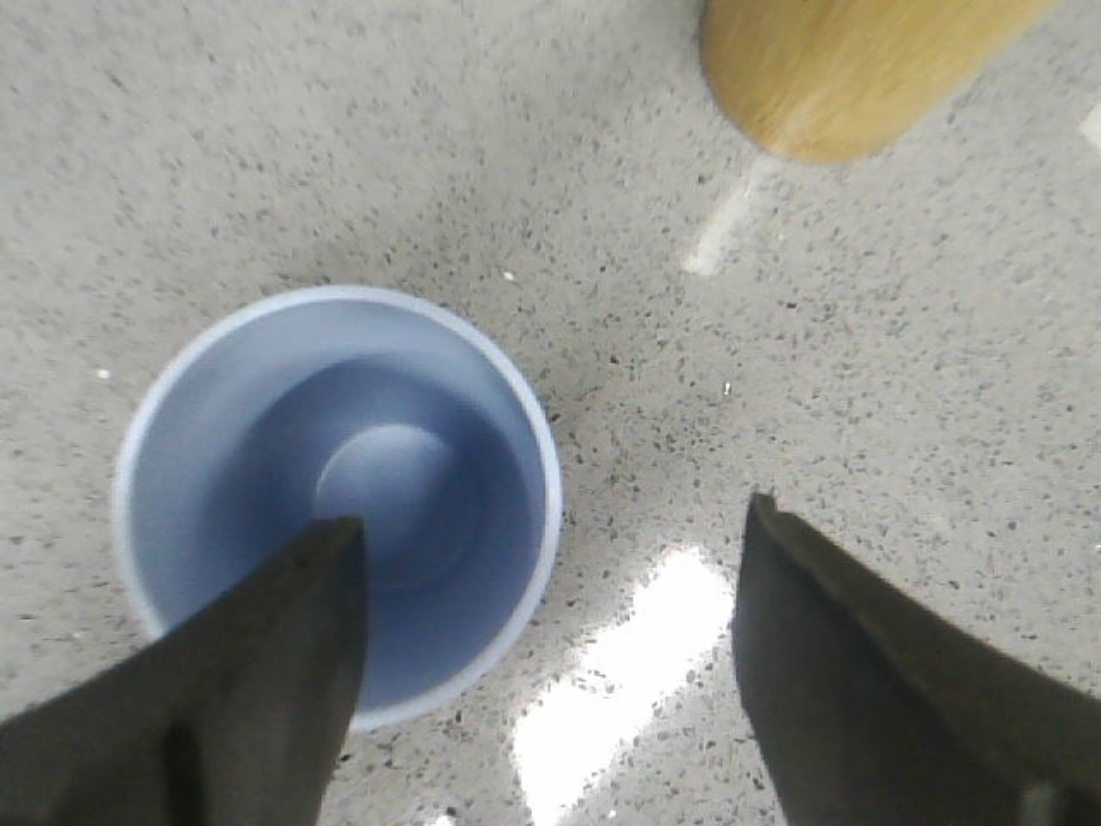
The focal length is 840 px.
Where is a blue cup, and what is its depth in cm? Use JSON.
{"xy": [331, 400], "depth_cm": 21.8}
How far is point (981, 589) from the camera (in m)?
0.265
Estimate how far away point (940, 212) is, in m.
0.284
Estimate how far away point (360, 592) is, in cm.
11.2
